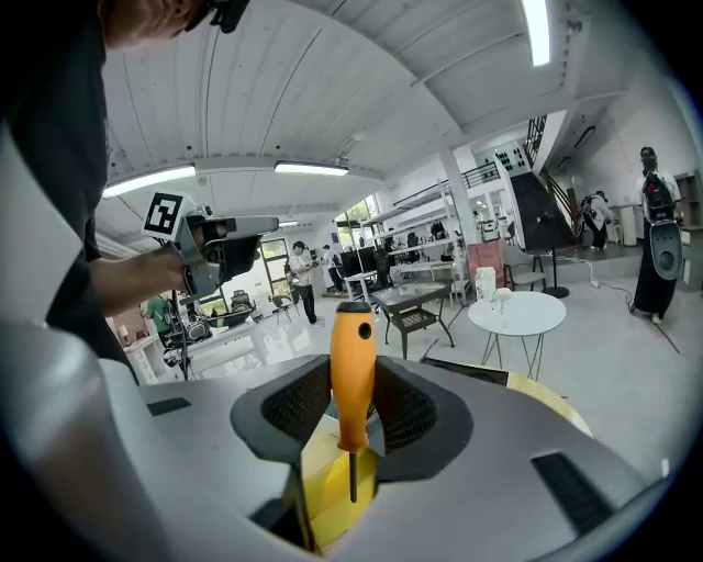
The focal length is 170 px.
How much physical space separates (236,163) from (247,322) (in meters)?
2.149

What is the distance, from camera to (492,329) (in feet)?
1.846

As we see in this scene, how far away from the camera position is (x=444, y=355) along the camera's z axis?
1474 millimetres

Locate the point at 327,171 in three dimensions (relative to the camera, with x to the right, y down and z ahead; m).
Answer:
(-0.386, -1.638, 2.359)

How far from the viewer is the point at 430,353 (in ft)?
5.163

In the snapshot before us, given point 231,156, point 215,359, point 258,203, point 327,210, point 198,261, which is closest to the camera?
point 198,261

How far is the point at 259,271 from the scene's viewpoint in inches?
220.50

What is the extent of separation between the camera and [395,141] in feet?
7.823

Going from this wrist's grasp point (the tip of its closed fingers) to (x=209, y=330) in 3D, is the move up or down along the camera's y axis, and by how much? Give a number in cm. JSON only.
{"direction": "down", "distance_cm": 41.5}

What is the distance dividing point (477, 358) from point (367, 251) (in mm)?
2476

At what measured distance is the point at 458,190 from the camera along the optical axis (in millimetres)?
2454

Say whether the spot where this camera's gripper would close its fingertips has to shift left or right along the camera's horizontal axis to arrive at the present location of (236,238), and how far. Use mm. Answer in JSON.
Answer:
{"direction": "left", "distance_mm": 151}

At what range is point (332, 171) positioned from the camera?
94.57 inches

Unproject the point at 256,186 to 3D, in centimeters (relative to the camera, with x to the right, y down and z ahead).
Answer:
(-185.5, -173.8, 273.6)

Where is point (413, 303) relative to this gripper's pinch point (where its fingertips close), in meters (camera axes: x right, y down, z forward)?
(0.518, 0.179, 1.228)

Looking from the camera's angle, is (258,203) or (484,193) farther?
(484,193)

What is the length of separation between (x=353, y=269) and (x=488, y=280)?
8.526 ft

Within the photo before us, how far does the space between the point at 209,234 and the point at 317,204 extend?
508.9 centimetres

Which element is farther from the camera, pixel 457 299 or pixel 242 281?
pixel 242 281

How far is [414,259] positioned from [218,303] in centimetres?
667.5

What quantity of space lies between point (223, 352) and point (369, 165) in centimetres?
390.6

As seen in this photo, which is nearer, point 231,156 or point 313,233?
point 231,156

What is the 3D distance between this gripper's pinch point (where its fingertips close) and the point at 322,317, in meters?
3.904

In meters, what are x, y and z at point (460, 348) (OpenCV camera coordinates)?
(1.119, 0.753, 1.465)

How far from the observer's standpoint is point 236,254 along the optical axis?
0.749ft

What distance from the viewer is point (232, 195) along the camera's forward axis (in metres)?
2.720

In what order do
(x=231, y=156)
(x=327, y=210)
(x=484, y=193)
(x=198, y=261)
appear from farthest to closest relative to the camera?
(x=484, y=193)
(x=327, y=210)
(x=231, y=156)
(x=198, y=261)
